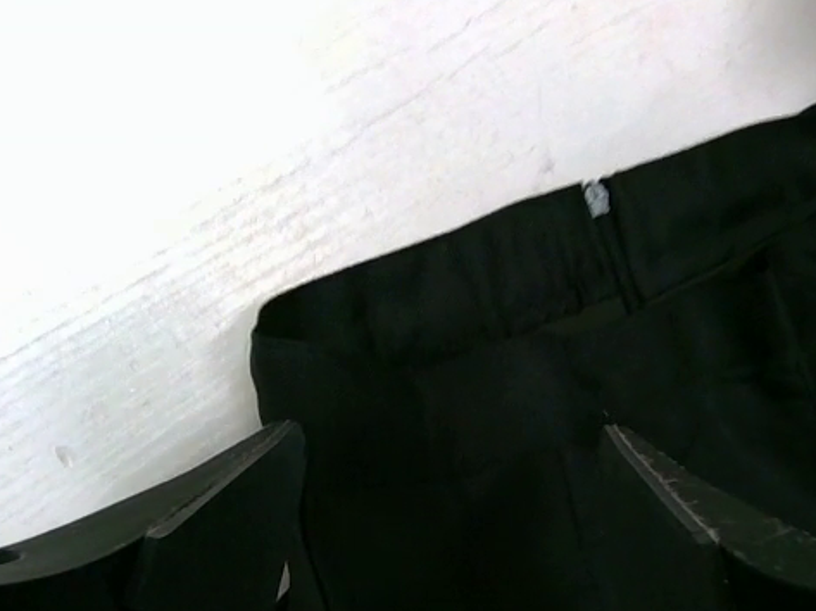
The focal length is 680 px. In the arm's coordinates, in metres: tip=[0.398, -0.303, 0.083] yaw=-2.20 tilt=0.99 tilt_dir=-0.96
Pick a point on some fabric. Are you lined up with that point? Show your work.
Fabric: pixel (792, 297)
Spot straight below the gripper: (380, 427)
Gap right in the image ≈ 0.155 m
Gap up in the image ≈ 0.044 m
Image right, in the arm's axes = (cos(yaw), sin(yaw)) = (cos(-2.20), sin(-2.20)) = (-0.589, -0.808)
Image up, in the arm's axes = (-sin(yaw), cos(yaw)) = (0.808, -0.589)
Move = gap right * image right + gap up * image up = 0.155 * (-0.589, -0.808) + 0.044 * (0.808, -0.589) = (-0.056, -0.151) m
Goal = tip + move = (0.398, -0.303) + (-0.056, -0.151) = (0.342, -0.454) m
Length of the move = sqrt((-0.056)^2 + (-0.151)^2) = 0.161 m
Lined up (within 0.02 m)? 0.161 >= 0.02, so no
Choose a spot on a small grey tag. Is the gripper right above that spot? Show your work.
Small grey tag: pixel (597, 201)
Spot straight below the gripper: (380, 427)
Gap right in the image ≈ 0.081 m
Gap up in the image ≈ 0.076 m
Image right, in the arm's axes = (cos(yaw), sin(yaw)) = (cos(-2.20), sin(-2.20)) = (-0.589, -0.808)
Image up, in the arm's axes = (-sin(yaw), cos(yaw)) = (0.808, -0.589)
Move = gap right * image right + gap up * image up = 0.081 * (-0.589, -0.808) + 0.076 * (0.808, -0.589) = (0.014, -0.110) m
Goal = tip + move = (0.398, -0.303) + (0.014, -0.110) = (0.412, -0.413) m
Length of the move = sqrt(0.014^2 + (-0.110)^2) = 0.111 m
Lined up (within 0.02 m)? 0.111 >= 0.02, so no
